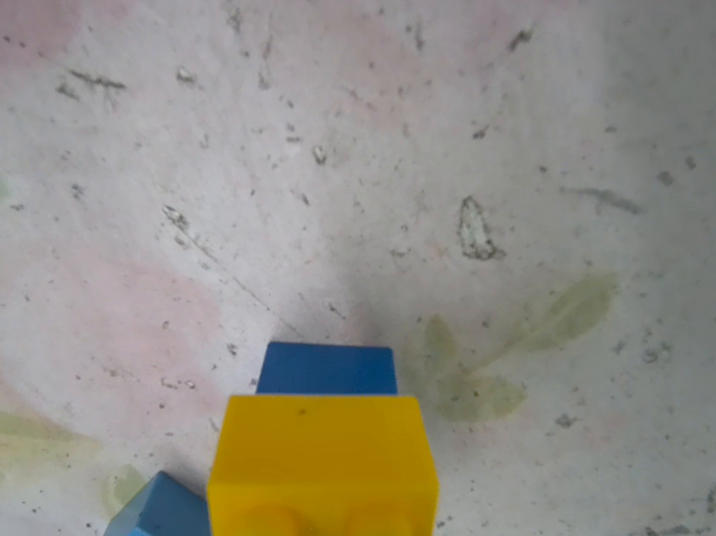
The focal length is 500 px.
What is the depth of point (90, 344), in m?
0.131
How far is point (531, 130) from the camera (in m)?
0.100
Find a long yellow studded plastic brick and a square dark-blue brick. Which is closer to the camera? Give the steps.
Long yellow studded plastic brick: at (322, 456), depth ≈ 7.4 cm
Square dark-blue brick: at (328, 369), depth ≈ 12.0 cm
Compare the depths: 7.4 < 12.0
Closer: long yellow studded plastic brick
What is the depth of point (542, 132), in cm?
10.0
